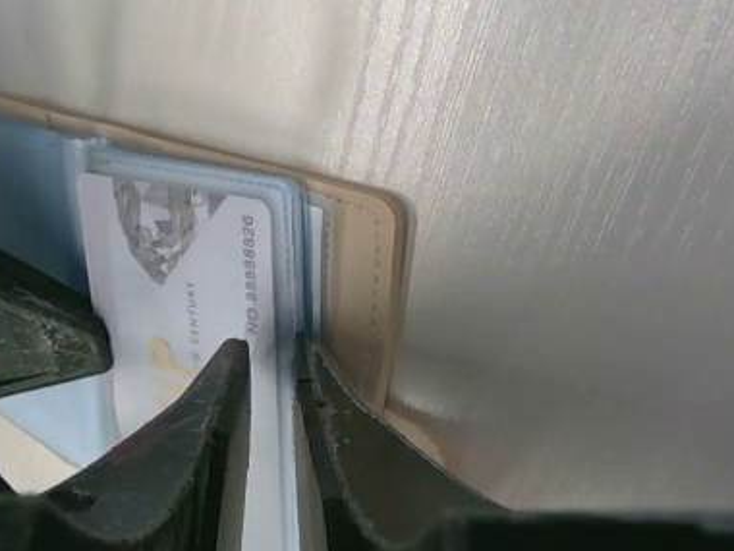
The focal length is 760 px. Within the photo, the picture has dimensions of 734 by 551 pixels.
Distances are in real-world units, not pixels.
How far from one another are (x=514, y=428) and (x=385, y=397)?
0.084 feet

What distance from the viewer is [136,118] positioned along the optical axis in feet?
0.538

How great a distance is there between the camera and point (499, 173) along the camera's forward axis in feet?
0.389

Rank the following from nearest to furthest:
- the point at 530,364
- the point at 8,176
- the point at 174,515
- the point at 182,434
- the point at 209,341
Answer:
the point at 174,515 < the point at 182,434 < the point at 530,364 < the point at 209,341 < the point at 8,176

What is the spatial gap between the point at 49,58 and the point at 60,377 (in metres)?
0.078

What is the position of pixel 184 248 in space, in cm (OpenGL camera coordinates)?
(-3.8, 0.6, -15.6)

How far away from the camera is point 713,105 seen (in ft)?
0.326

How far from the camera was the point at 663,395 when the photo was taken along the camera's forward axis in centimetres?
11.4

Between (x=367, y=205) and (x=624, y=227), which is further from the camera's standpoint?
(x=367, y=205)

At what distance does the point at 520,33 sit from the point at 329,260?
2.07 inches

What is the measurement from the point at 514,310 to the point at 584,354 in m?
0.012

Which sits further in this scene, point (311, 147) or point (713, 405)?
point (311, 147)

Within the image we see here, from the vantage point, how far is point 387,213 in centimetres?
13.1

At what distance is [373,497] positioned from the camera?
0.252 feet

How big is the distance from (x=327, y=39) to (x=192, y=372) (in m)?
0.080

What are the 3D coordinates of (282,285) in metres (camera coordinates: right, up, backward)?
(-0.016, -0.002, -0.146)

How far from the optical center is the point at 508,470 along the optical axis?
0.133 metres

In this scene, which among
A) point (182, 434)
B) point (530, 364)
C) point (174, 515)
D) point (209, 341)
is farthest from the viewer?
point (209, 341)

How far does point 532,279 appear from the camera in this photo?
0.121 metres

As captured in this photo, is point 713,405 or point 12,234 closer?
point 713,405

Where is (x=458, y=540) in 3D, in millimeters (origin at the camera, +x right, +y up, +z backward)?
(4, -13, -37)

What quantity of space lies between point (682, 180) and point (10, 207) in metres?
0.169

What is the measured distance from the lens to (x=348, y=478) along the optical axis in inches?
3.26
